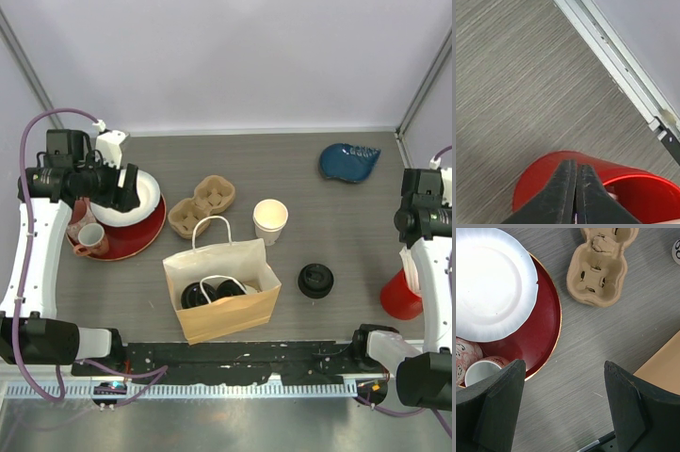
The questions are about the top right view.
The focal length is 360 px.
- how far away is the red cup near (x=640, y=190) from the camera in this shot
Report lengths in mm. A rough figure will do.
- Roughly 280 mm from the viewpoint.
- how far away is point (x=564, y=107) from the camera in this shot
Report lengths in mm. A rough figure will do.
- Roughly 366 mm from the viewpoint.
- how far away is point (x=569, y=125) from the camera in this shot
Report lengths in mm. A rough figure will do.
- Roughly 367 mm from the viewpoint.
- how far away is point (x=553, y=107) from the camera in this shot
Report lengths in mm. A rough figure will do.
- Roughly 363 mm from the viewpoint.
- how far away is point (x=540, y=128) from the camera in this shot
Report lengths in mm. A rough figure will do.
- Roughly 358 mm from the viewpoint.
